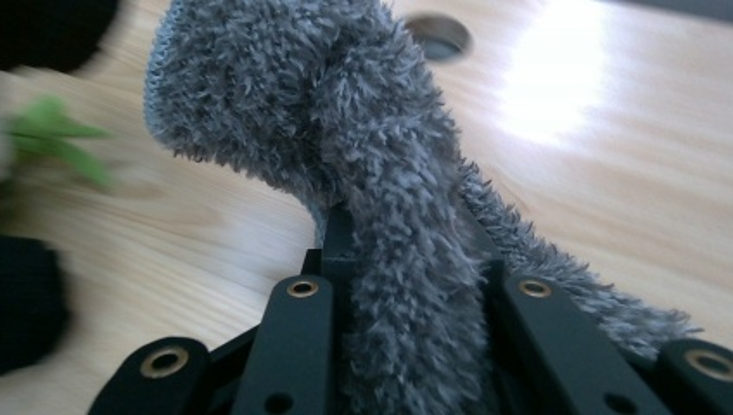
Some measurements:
What's the camera depth reading for the cloth at (346, 111) in inches? -> 3.3 in
From the cloth at (346, 111), how far is the spot at pixel (533, 256) in inches? -> 2.5 in
Camera distance of the spot at pixel (433, 232) in inches? -> 3.0 in
Is the spot at pixel (63, 348) nearer to the camera than the spot at pixel (348, 106), or the other way round? -> the spot at pixel (348, 106)
How much distance separates the camera from the spot at pixel (533, 256) in inches? -> 4.0 in
Please tell me the depth of the spot at pixel (45, 146) as seen from the camera. [inches] -> 7.7 in
Find the distance between the spot at pixel (455, 99) and the camera. [inches] -> 8.2 in
